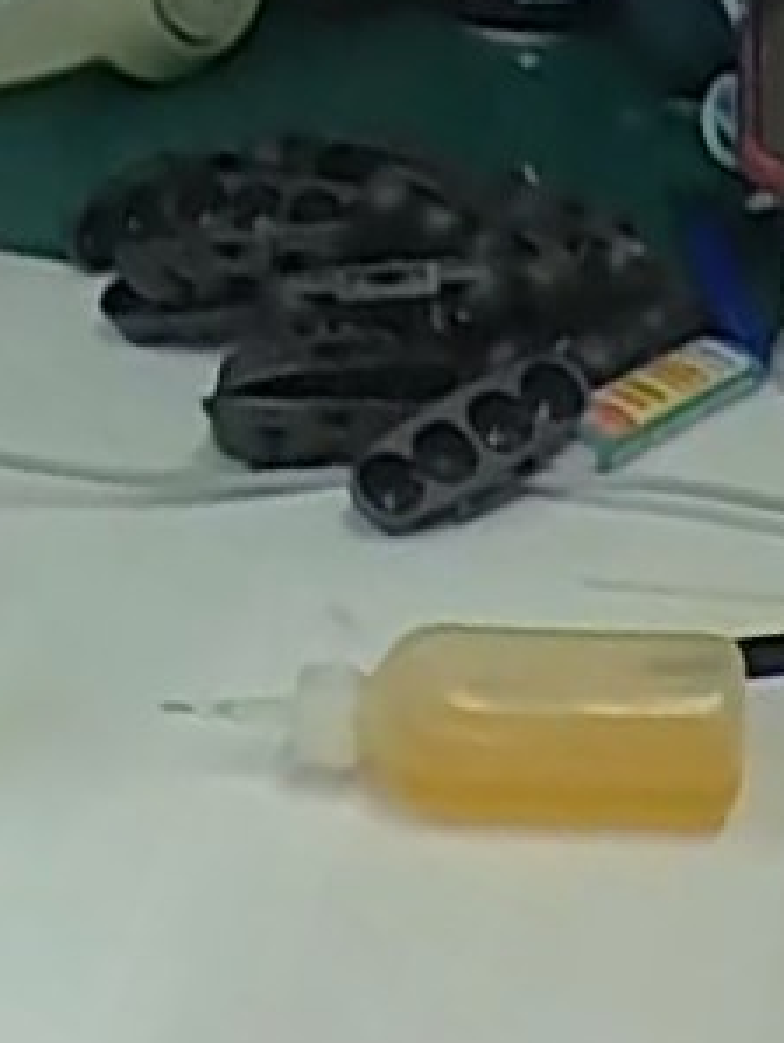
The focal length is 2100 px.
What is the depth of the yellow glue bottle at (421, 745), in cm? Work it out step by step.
Opposite edges: (168, 709), (744, 730)
Real span ≈ 11.4 cm
Apparent span = √((744 - 168)² + (730 - 709)²) = 576 px
Distance from the camera = focal length · real span / apparent span = 2100 · 11.4 / 576 = 41.6 cm
